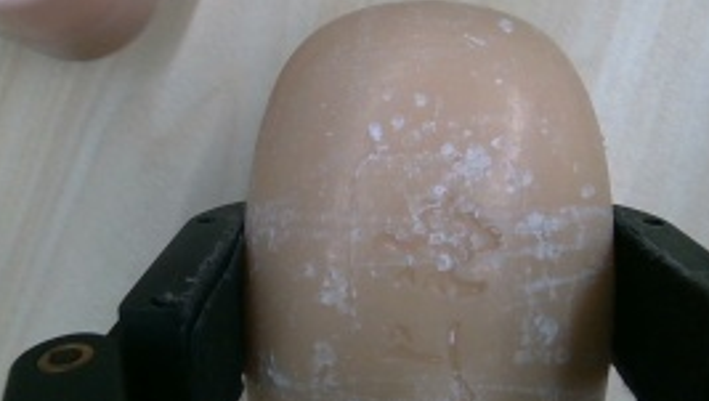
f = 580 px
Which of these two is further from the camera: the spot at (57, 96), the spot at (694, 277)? Of the spot at (57, 96) and the spot at (694, 277), the one with the larger depth is the spot at (57, 96).
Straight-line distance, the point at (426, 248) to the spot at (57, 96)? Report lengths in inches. The segment joining the point at (426, 248) and the spot at (57, 96) has a length of 4.6 in.
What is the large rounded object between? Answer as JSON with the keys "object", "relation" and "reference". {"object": "large tan rounded object", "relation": "between", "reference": "two black gripper jaws"}
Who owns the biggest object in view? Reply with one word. Unknown
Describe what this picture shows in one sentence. A tan, rounded object with white flecks and worn markings sits between two black gripper jaws over a pale wood-grain surface, with part of a pinkish rounded object at the top left.
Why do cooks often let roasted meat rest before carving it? Resting helps the meat keep more of its juices when it is cut.
